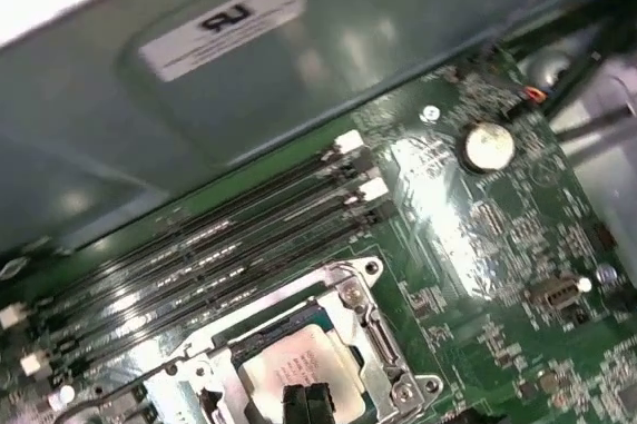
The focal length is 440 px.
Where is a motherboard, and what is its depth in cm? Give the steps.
Pixel: (415, 258)
Edge pixels: (32, 274), (625, 274)
Span in pixels = 625 − 32 = 593 px
Actual span ≈ 25.4 cm
Distance = focal length × actual span ÷ span in pixels = 440 × 25.4 ÷ 593 = 18.8 cm
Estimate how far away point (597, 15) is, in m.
0.203
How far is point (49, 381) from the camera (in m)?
0.169
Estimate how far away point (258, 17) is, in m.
0.079
